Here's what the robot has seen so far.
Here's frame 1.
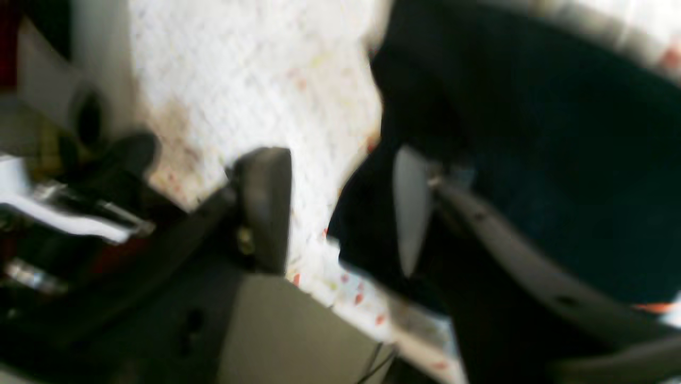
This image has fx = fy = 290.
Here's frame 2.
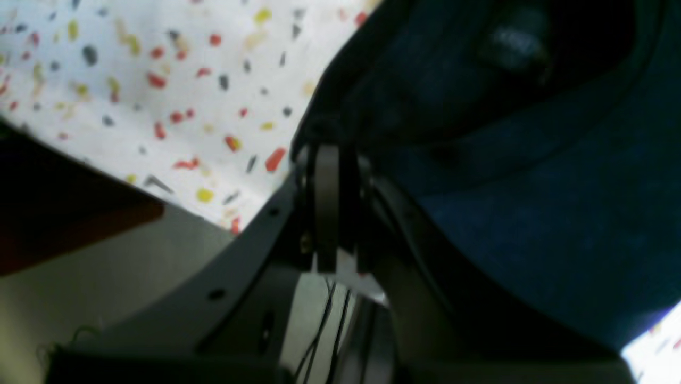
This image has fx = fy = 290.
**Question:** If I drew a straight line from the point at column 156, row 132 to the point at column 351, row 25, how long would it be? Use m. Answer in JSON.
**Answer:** {"value_m": 0.150}

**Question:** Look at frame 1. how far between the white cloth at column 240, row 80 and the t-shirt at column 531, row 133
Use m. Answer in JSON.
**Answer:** {"value_m": 0.273}

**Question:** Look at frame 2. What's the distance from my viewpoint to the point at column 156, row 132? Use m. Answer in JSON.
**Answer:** {"value_m": 0.203}

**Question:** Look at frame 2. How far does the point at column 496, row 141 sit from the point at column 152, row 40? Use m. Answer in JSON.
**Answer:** {"value_m": 0.219}

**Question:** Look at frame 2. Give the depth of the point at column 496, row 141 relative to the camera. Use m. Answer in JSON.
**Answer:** {"value_m": 0.158}

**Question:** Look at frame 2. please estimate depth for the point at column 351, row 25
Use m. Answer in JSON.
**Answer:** {"value_m": 0.159}

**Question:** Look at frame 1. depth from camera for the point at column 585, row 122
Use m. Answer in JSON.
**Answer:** {"value_m": 0.177}

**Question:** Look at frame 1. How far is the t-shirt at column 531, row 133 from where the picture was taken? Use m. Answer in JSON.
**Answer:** {"value_m": 0.174}

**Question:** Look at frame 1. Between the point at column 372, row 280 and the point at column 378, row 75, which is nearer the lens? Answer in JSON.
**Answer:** {"value": "point at column 378, row 75"}

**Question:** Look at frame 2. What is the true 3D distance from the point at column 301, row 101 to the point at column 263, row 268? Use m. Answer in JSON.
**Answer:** {"value_m": 0.136}

